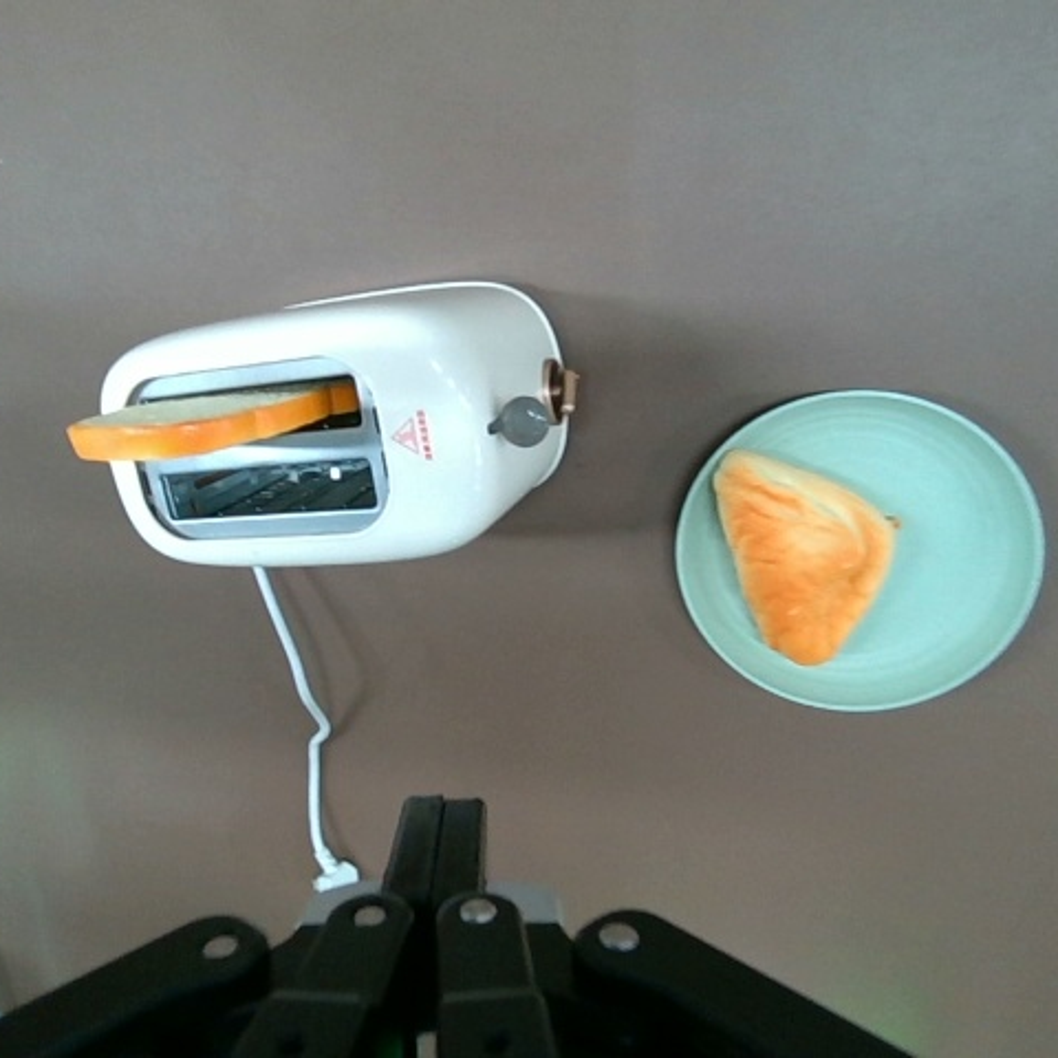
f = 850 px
<question>If the green plate seen at x=953, y=605 were slid straight up to the top edge of the photo, would it still be in the right half?
(A) yes
(B) no</question>
<answer>(A) yes</answer>
<question>Which way, left or right, should the green plate seen at x=953, y=605 be pushed, as seen from the camera, to bring it to the middle of the picture?
(A) right
(B) left</question>
<answer>(B) left</answer>
